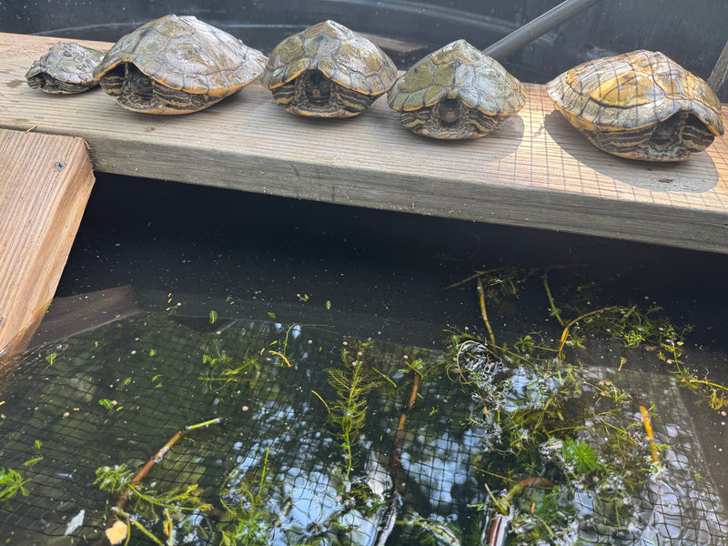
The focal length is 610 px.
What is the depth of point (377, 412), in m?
0.406
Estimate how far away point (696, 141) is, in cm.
44.5
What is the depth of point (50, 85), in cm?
52.5
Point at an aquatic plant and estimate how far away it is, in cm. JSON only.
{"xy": [349, 400], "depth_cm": 41.1}
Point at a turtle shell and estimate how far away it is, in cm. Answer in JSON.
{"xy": [639, 106], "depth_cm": 43.7}
